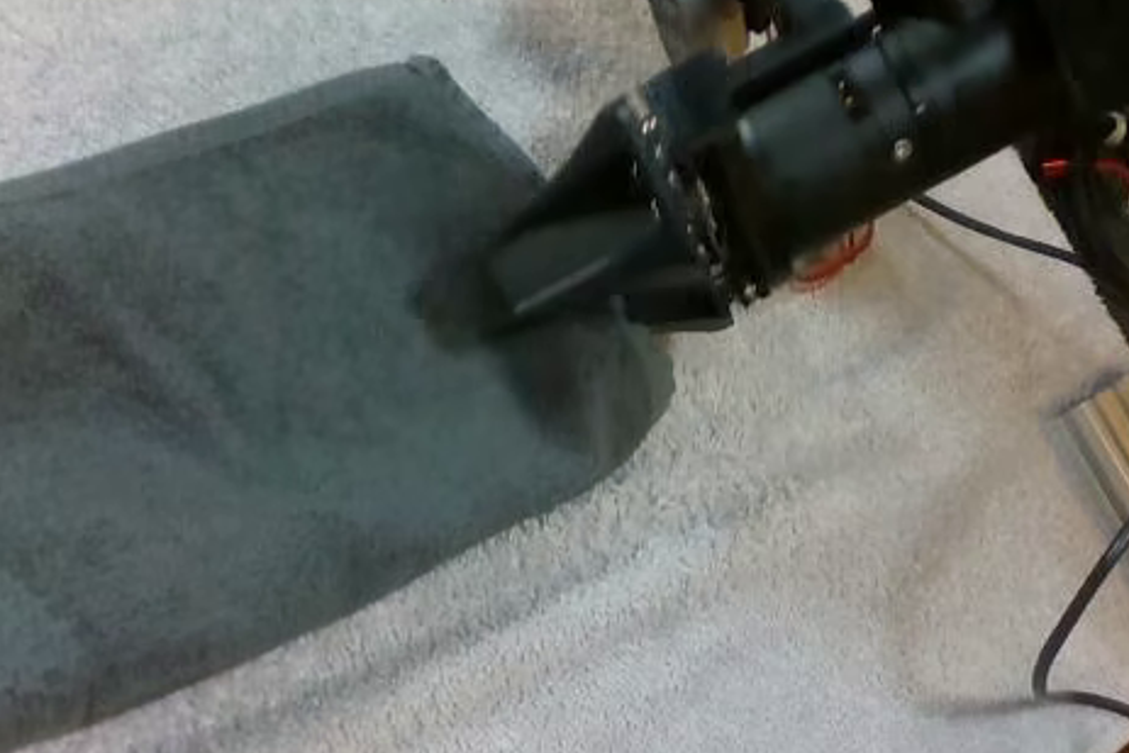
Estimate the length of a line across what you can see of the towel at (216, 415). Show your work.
Real size: about 15.0 cm
Edge pixels: (104, 153), (309, 630)
Size in the image = sqrt((309 - 104)^2 + (630 - 153)^2) = 519 px
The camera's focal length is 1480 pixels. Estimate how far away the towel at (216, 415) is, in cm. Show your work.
Depth = focal length * real size / size in the image = 1480 * 15.0 / 519 = 42.8 cm
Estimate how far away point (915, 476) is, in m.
0.576
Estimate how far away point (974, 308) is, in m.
0.641
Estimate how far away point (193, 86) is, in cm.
45.4
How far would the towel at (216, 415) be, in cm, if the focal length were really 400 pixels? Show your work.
Depth = focal length * real size / size in the image = 400 * 15.0 / 519 = 11.6 cm
